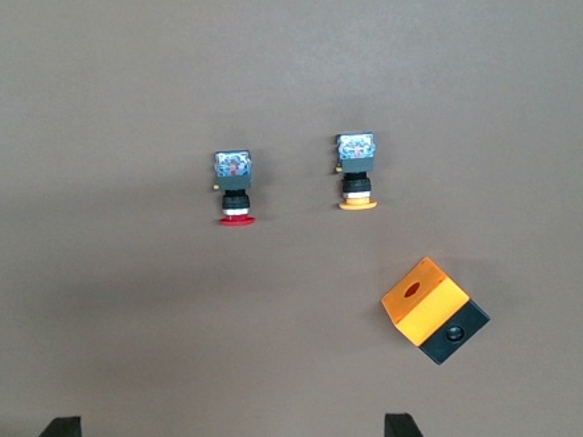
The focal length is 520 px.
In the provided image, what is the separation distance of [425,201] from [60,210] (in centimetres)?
39.8

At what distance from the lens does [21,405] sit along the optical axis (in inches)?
23.66

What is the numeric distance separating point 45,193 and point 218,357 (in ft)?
0.881

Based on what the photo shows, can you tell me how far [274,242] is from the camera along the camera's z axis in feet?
1.862

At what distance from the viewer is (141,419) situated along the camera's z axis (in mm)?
610

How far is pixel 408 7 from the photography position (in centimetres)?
52.0

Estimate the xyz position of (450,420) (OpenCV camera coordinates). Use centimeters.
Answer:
(19.3, 24.6, 62.3)

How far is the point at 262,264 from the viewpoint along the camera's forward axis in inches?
22.54

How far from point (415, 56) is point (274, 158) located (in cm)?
17.6

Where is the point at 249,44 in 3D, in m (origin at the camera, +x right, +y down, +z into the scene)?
(-0.043, -0.175, 0.522)

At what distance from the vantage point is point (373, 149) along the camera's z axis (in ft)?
1.719

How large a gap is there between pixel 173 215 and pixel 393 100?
26.3 centimetres

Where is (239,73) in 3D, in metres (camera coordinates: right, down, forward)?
(-0.053, -0.147, 0.527)

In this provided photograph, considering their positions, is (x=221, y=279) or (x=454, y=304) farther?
(x=221, y=279)

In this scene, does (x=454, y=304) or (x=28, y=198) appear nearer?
(x=454, y=304)

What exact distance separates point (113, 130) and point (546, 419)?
60.7cm

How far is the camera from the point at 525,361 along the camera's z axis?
1.995 ft

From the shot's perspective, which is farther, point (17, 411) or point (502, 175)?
point (17, 411)

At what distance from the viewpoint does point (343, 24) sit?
20.50 inches

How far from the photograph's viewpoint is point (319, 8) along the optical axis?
0.517 meters

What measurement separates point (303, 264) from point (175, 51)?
26.2 cm

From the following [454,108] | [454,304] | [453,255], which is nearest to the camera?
[454,304]

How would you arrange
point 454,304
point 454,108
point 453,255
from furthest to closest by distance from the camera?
point 453,255 > point 454,108 > point 454,304
